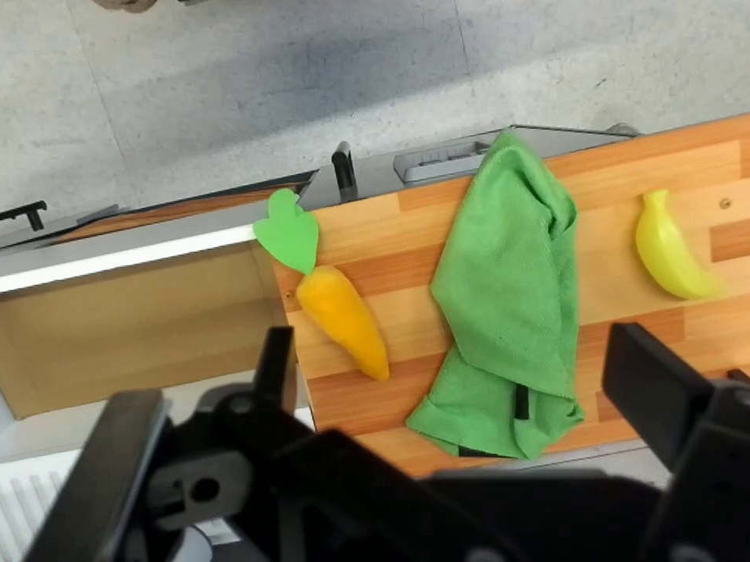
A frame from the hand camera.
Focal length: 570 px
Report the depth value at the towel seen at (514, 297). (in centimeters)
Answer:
44.4
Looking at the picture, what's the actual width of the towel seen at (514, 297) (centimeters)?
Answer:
11.7
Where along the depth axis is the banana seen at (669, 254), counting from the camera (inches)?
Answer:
16.6
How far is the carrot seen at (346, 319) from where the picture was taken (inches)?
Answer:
17.4
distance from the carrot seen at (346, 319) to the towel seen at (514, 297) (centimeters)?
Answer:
13.1
